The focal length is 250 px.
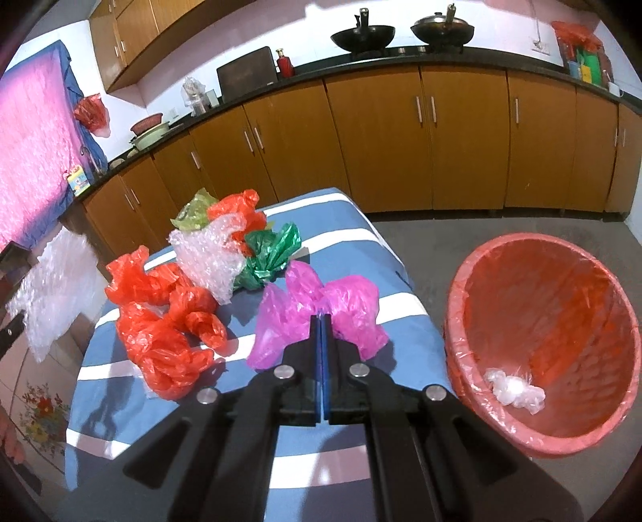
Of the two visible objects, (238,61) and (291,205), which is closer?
(291,205)

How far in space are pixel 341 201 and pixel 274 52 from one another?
144.2 centimetres

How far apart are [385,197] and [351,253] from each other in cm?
88.4

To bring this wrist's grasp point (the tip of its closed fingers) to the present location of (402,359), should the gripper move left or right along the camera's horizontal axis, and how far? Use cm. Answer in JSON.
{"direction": "right", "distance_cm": 6.9}

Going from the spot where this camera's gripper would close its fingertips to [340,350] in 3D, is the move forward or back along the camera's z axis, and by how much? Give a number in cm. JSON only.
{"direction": "back", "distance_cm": 3.6}

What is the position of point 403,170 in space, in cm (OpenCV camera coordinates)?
(36.5, -39.9, 97.6)

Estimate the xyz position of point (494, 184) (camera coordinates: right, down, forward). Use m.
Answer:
(0.797, -0.356, 0.873)

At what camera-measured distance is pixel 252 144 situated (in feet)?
3.432

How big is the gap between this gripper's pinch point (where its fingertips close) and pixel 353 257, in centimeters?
17.7

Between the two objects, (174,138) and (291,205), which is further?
(174,138)

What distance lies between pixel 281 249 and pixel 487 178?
104.3 centimetres

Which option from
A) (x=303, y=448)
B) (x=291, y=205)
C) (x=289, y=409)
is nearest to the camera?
(x=289, y=409)

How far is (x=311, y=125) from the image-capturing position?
933 mm

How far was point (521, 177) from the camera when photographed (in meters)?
0.792

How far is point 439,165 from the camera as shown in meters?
0.908

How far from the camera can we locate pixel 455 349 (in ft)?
0.576

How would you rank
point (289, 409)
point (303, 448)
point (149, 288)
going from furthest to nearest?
1. point (149, 288)
2. point (303, 448)
3. point (289, 409)

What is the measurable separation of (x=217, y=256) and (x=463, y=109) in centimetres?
101.1

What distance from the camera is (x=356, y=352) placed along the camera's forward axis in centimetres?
9.1

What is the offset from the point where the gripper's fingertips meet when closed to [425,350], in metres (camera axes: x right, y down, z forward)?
(0.091, 0.040, 0.060)

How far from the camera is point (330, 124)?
2.996ft

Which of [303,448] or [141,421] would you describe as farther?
[141,421]

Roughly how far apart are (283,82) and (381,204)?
28.13 inches

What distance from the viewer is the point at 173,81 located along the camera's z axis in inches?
51.72

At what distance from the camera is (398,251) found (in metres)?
1.024

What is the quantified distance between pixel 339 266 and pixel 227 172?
1129mm

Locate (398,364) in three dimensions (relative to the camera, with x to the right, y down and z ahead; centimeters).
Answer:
(6.6, 8.5, 18.7)
